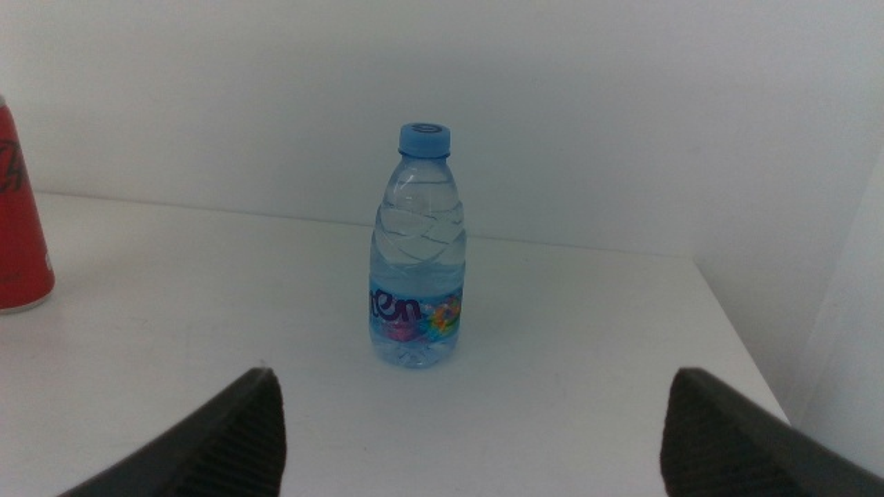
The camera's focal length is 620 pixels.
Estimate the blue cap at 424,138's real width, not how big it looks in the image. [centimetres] Approx. 3.0 cm.
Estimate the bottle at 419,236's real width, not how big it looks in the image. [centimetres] Approx. 6.2 cm.
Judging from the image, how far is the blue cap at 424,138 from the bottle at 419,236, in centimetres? Approx. 6.2 cm.
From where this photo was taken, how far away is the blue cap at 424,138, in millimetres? Approx. 379 mm.
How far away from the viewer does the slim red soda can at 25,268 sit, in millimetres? Approx. 461 mm.
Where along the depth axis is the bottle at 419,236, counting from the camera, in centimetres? Approx. 39.7 cm.
